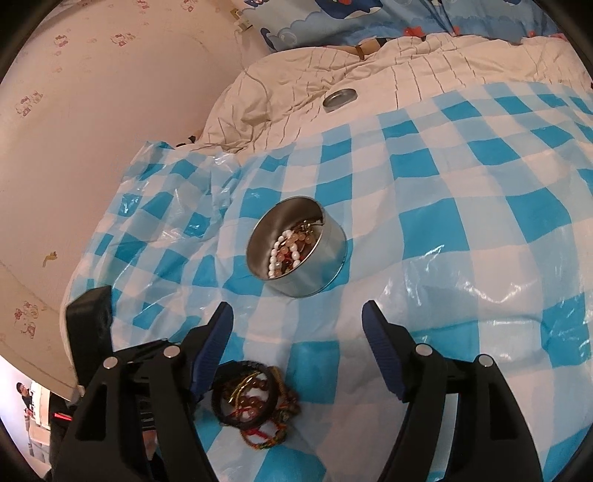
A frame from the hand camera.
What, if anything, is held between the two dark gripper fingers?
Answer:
Nothing is held between the gripper's fingers.
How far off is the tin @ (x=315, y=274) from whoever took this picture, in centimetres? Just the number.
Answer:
21.1
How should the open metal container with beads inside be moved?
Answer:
Grip it gently by its sides and keep it upright so that nothing spills out.
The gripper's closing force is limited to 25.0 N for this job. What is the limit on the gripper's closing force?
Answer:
The closing force is limited to 25.0 N.
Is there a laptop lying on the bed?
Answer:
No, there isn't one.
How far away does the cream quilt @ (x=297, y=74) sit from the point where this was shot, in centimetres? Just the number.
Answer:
69.7
